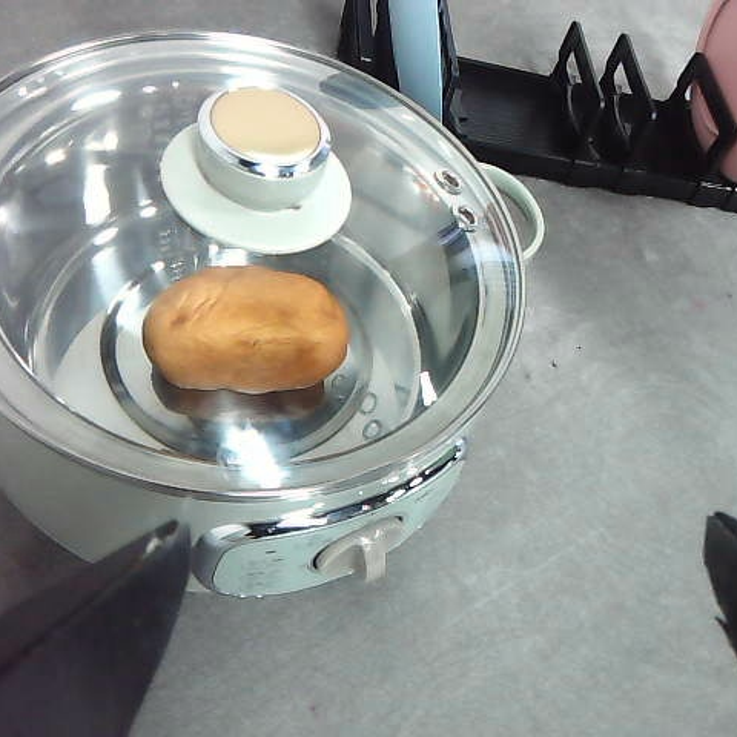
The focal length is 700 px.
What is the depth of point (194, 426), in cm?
35.6
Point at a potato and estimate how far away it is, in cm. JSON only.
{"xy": [241, 329], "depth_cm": 31.6}
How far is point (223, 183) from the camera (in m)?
0.250
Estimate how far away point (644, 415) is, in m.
0.490
